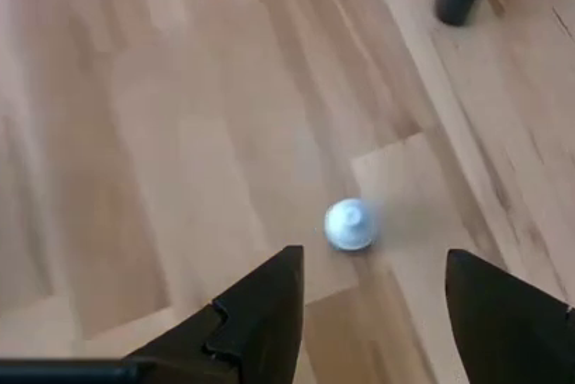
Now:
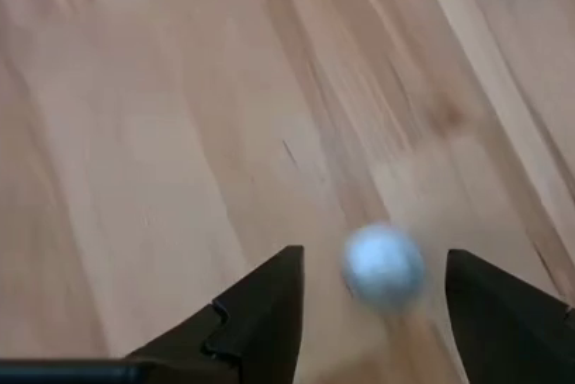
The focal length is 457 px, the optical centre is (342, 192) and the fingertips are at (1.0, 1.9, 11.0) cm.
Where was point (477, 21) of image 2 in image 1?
[432, 57]
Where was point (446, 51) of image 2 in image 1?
[408, 78]
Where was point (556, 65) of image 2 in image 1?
[487, 90]
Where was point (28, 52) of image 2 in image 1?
[108, 71]
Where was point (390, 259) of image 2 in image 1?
[361, 223]
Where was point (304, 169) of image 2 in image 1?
[303, 162]
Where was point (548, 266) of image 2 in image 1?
[472, 233]
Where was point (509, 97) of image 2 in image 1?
[453, 113]
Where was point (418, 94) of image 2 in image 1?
[387, 109]
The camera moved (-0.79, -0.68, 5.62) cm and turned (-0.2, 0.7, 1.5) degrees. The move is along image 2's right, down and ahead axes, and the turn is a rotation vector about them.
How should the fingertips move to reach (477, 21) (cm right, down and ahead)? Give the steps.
Match in image 1: (432, 57)
Lens distortion: small
Without the rotation = (432, 57) rotated by (0.2, -0.7, -1.5) degrees = (423, 53)
Shift in x = 423 - 477 = -54 px
Pixels from centre = 423 - 342 = 81 px
Depth = (focal length * move right - pixels from centre * move ahead) / shift = (457 * (-0.79) - 81 * 5.62) / (-54) = (-361.03 - 455.22) / (-54) = -816.25 / (-54) = 15.1 cm
Right of the camera = (x - centre x) * depth / focal length = (477 - 342) * 15.1 / 457 = 4.5 cm
Down from the camera = (y - centre y) * depth / focal length = (21 - 192) * 15.1 / 457 = -5.7 cm
From the fingertips = (right, down, depth) - fingertips = (4.5, -5.7, 15.1) - (1.0, 1.9, 11.0) = (3.5, -7.6, 4.1) cm
Is that point where the fingertips would close? no
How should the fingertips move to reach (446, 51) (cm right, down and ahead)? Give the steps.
Match in image 1: (408, 78)
Lens distortion: small
Without the rotation = (408, 78) rotated by (0.2, -0.7, -1.5) degrees = (399, 75)
Shift in x = 399 - 446 = -47 px
Pixels from centre = 399 - 342 = 57 px
Depth = (focal length * move right - pixels from centre * move ahead) / shift = (457 * (-0.79) - 57 * 5.62) / (-47) = (-361.03 - 320.34) / (-47) = -681.37 / (-47) = 14.5 cm
Right of the camera = (x - centre x) * depth / focal length = (446 - 342) * 14.5 / 457 = 3.3 cm
Down from the camera = (y - centre y) * depth / focal length = (51 - 192) * 14.5 / 457 = -4.5 cm
From the fingertips = (right, down, depth) - fingertips = (3.3, -4.5, 14.5) - (1.0, 1.9, 11.0) = (2.3, -6.4, 3.5) cm
Is that point where the fingertips would close? no
